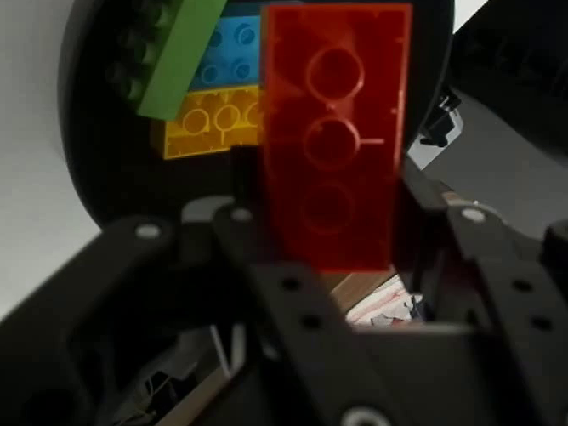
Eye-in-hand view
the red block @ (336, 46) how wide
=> 3.3 centimetres
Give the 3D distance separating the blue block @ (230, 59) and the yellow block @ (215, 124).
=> 3.1 centimetres
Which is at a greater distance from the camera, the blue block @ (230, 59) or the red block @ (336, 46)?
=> The blue block
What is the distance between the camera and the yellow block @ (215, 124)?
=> 27.5 centimetres
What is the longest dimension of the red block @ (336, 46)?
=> 6.2 centimetres
